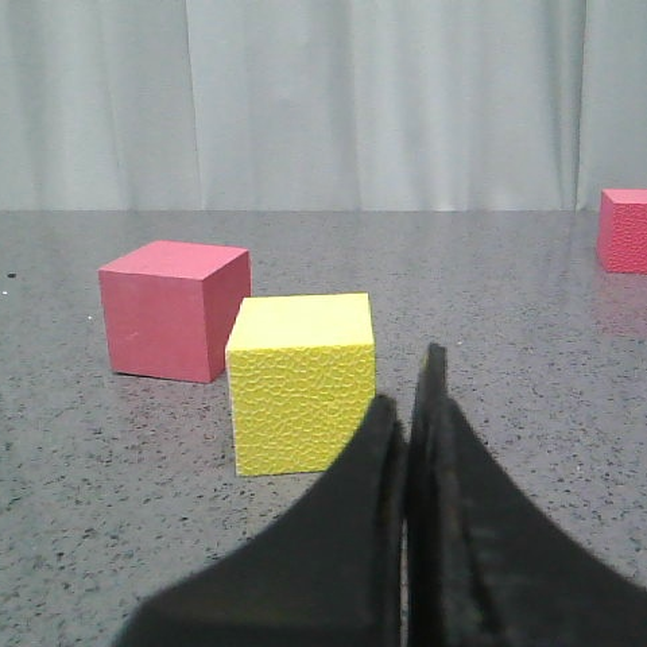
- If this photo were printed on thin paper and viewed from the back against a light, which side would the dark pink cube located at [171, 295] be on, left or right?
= right
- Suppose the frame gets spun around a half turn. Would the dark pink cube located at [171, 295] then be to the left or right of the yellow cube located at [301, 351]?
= right
